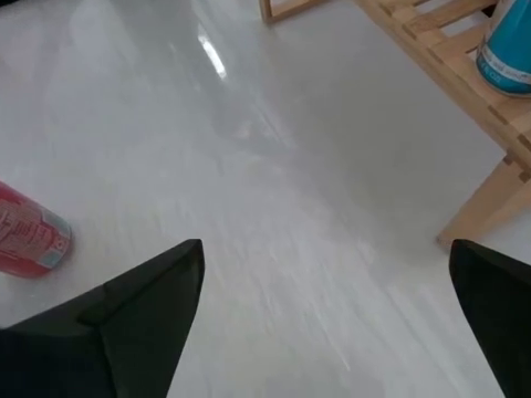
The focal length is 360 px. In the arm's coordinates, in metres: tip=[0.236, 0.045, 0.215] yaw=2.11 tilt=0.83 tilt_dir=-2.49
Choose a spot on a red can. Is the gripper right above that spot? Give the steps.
Red can: pixel (6, 233)
Going straight down, the gripper lands at: (339, 337)
Error right in the picture ≈ -0.260 m
Error up in the picture ≈ 0.069 m
Picture right, in the arm's axes = (cos(yaw), sin(yaw)) = (cos(2.11), sin(2.11)) = (-0.513, 0.858)
Picture up, in the arm's axes = (-sin(yaw), cos(yaw)) = (-0.858, -0.513)
Move = error right × picture right + error up × picture up = -0.260 × (-0.513, 0.858) + 0.069 × (-0.858, -0.513) = (0.074, -0.258) m
Target = tip + move = (0.236, 0.045) + (0.074, -0.258) = (0.310, -0.213) m
Length of the move = √(0.074² + (-0.258)²) = 0.268 m
Lined up (within 0.02 m)? 0.268 ≥ 0.02, so no
